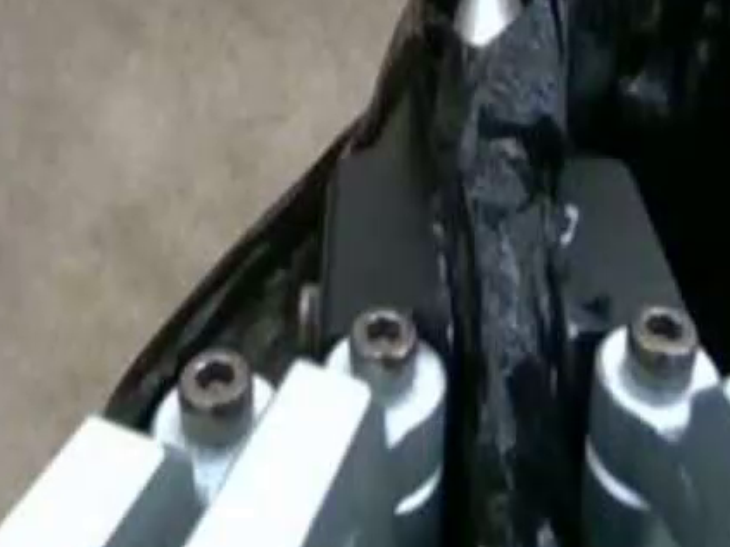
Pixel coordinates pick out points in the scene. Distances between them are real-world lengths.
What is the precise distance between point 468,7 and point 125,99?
0.654m

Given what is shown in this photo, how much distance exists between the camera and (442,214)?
0.342 ft

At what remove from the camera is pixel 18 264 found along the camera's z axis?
584 mm

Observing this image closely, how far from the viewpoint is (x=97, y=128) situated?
0.689m

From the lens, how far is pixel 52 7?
0.739m

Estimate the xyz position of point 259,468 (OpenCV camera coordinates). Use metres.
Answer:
(-0.009, 0.013, 0.076)

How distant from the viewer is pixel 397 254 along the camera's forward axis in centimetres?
10.2

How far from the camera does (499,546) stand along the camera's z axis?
3.46 inches

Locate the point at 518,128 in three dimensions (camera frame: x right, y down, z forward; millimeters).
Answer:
(20, -14, 105)

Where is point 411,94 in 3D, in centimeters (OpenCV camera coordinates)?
(0.7, -2.0, 12.1)

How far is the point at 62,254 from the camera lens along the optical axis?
1.991 feet

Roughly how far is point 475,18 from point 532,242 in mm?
27

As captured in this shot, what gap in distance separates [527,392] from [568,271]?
0.014 m

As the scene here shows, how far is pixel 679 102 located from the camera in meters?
0.187

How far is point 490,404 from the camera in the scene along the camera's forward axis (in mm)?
91
